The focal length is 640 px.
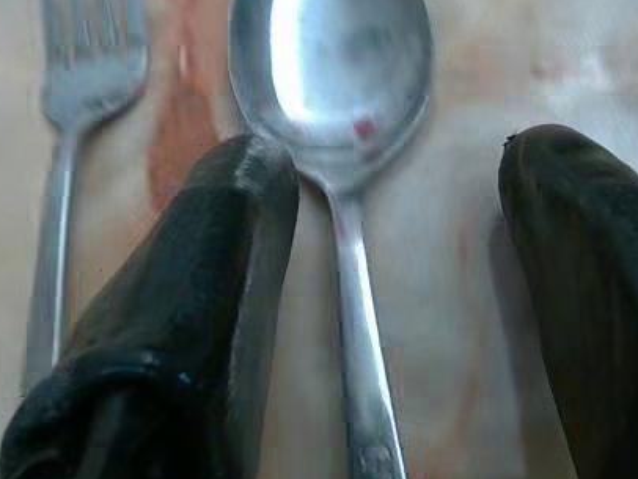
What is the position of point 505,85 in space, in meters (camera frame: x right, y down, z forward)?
(0.037, -0.031, 0.123)

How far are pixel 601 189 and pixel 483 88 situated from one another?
2.29 inches

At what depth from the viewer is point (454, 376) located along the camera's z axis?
0.09 metres

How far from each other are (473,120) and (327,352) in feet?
0.17

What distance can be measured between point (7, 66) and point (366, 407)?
108 mm

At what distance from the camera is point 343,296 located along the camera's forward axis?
0.331ft

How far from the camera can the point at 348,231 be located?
108 millimetres

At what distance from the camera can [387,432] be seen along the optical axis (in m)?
0.09

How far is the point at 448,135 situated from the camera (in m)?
0.12

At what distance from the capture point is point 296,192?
0.10 meters

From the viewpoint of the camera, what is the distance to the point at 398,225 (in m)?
0.11

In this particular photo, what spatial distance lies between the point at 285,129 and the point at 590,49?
65 mm

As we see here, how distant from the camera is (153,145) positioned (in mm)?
123

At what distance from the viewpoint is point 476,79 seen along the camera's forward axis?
0.12m

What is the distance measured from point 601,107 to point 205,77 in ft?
0.26

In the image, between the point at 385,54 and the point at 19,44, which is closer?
the point at 385,54

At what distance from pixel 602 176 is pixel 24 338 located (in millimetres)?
93

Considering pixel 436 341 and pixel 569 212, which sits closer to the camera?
pixel 569 212

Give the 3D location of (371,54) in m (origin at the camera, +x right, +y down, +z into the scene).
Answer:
(0.010, -0.036, 0.121)

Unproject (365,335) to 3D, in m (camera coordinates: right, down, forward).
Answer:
(0.007, 0.014, 0.097)

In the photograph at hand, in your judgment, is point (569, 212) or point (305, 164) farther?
point (305, 164)

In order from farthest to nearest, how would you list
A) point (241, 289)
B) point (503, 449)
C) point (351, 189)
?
point (351, 189), point (503, 449), point (241, 289)

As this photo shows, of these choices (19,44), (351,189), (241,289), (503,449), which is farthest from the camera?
(19,44)
